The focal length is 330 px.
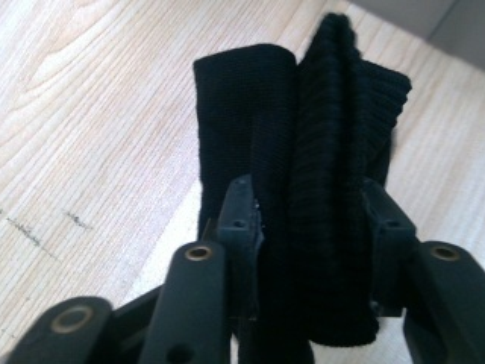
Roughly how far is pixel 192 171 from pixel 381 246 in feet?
0.343

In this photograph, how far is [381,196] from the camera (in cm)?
8.8

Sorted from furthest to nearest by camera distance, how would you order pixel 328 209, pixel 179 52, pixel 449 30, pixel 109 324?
pixel 179 52 → pixel 449 30 → pixel 328 209 → pixel 109 324

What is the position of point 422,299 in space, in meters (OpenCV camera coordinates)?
(0.035, 0.023, 0.061)

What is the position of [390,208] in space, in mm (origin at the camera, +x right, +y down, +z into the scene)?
(38, 7, 81)

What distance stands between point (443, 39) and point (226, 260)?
0.136 m

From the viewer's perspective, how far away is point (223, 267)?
67 millimetres

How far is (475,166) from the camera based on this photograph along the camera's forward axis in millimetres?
137

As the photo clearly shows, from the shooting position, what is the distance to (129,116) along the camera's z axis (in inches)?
6.65

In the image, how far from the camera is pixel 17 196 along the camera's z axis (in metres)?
0.176

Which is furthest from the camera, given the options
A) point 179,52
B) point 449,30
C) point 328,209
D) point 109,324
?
point 179,52

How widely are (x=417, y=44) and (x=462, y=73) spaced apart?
0.080ft

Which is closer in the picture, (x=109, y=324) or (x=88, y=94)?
(x=109, y=324)

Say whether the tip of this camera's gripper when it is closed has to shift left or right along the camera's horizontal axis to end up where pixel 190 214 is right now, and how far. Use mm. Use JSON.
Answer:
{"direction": "left", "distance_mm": 43}

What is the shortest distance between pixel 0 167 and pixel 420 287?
0.656ft

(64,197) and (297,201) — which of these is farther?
(64,197)

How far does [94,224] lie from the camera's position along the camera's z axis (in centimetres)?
16.7

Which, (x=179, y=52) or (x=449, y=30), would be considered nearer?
(x=449, y=30)

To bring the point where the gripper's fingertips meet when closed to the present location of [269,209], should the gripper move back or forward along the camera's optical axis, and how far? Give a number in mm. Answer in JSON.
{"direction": "back", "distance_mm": 22}

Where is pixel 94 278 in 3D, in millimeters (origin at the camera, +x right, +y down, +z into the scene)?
(-71, 47, 164)

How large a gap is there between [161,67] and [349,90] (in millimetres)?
110

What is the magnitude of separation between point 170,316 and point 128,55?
15.3cm

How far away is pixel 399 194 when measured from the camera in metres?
0.142

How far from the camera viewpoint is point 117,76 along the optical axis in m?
0.172

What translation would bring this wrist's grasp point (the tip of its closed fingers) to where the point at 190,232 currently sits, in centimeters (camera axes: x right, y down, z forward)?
(-4.3, 1.6, 4.5)

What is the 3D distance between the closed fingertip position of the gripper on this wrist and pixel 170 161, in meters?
0.075

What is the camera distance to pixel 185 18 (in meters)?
0.169
